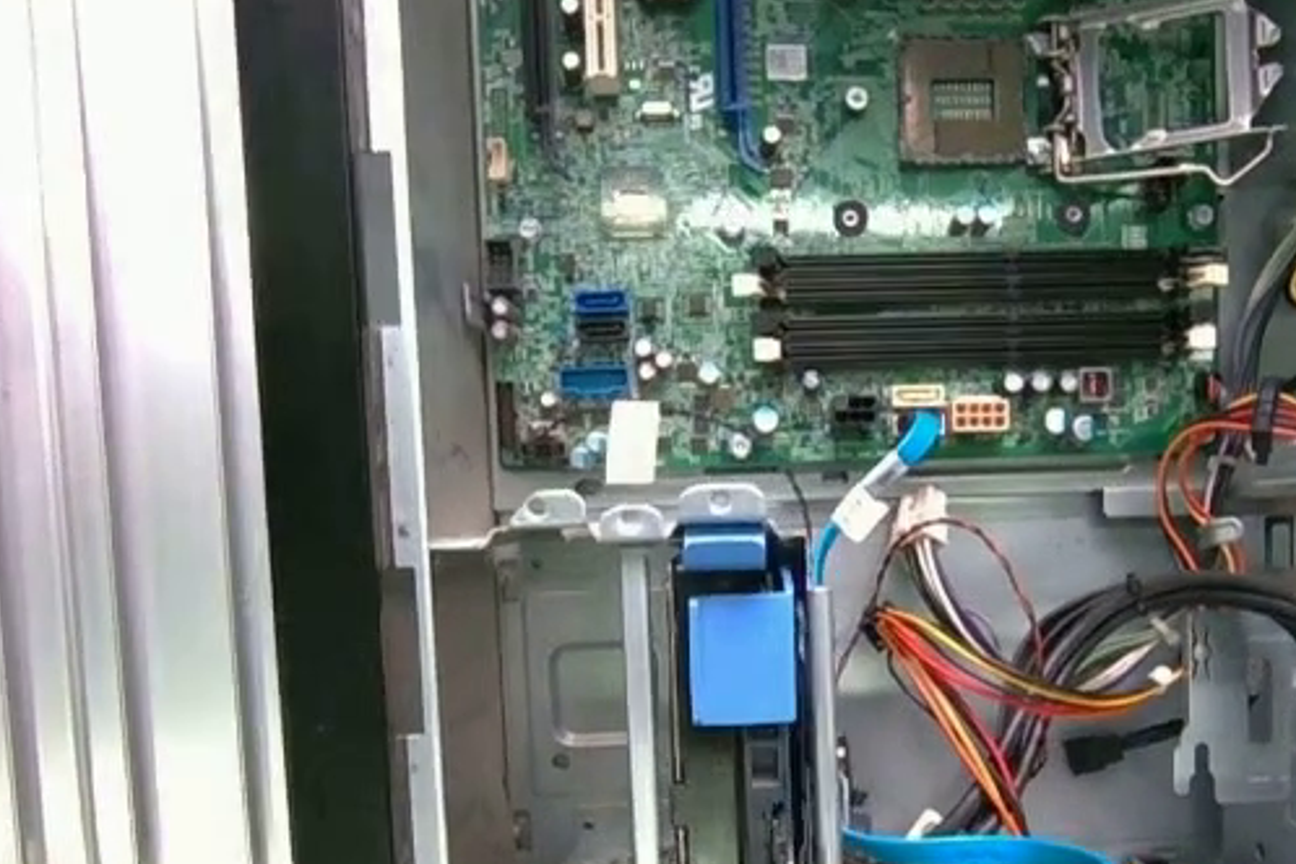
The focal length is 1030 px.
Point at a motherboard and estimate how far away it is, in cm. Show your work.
Location: (784, 219)
Endpoints: (485, 209), (1216, 209)
Apparent size = 1216 − 485 = 731 px
True size ≈ 24.3 cm
Distance from the camera = focal length × true size / apparent size = 1030 × 24.3 / 731 = 34.2 cm
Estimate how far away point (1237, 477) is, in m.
0.335
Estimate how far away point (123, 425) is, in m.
0.352
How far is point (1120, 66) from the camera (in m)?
0.342
